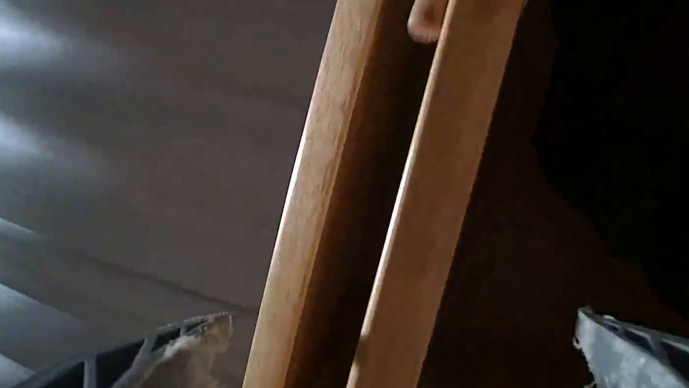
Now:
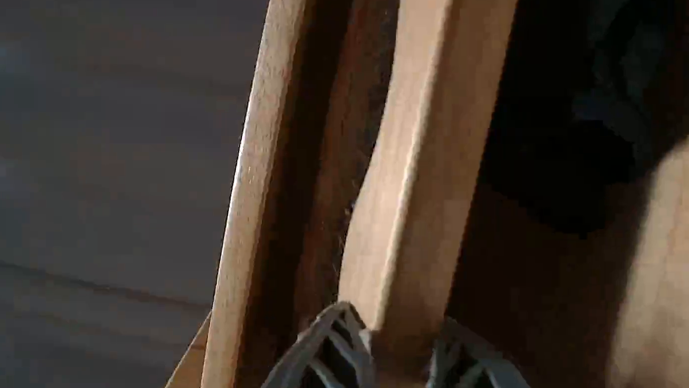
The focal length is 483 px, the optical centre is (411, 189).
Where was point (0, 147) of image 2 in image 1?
[110, 149]
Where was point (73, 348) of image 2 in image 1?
hidden
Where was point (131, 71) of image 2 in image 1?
[239, 84]
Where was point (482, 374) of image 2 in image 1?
on the gripper
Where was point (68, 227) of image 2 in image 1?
[169, 231]
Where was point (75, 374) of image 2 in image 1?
hidden
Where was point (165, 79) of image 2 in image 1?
[271, 93]
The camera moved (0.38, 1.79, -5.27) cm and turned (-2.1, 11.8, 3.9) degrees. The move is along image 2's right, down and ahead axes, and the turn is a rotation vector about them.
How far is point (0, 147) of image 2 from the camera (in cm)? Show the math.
In image 1: (110, 149)
Lens distortion: too large to triangulate
Estimated depth ≈ 89.0 cm
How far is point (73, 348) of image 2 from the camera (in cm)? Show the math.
In image 1: hidden, so can't triangulate
Estimated depth ≈ 93.5 cm
